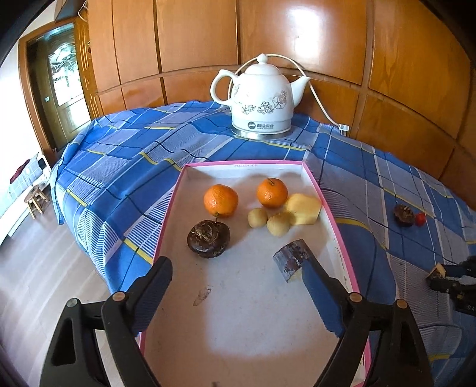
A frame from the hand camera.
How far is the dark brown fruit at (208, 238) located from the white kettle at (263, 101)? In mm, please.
303 millimetres.
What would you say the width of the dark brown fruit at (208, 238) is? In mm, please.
42 millimetres.
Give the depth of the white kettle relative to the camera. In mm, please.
330 millimetres.
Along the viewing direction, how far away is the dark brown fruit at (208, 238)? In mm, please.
181 millimetres.
